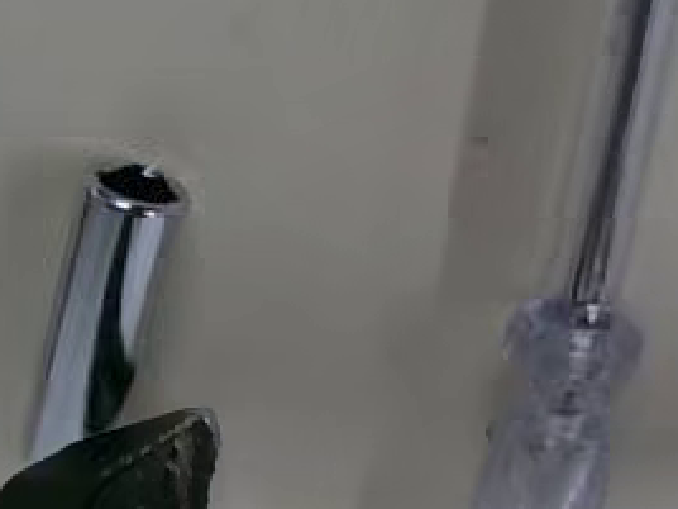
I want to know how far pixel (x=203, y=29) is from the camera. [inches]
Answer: Approximately 3 in.
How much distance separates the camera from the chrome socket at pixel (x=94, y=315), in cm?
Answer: Approximately 10 cm.
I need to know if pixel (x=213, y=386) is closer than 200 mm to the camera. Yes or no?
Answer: Yes.
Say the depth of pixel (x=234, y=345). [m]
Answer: Approximately 0.10 m.
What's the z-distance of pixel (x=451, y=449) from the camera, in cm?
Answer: Approximately 10 cm.
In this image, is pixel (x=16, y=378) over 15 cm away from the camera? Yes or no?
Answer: No.
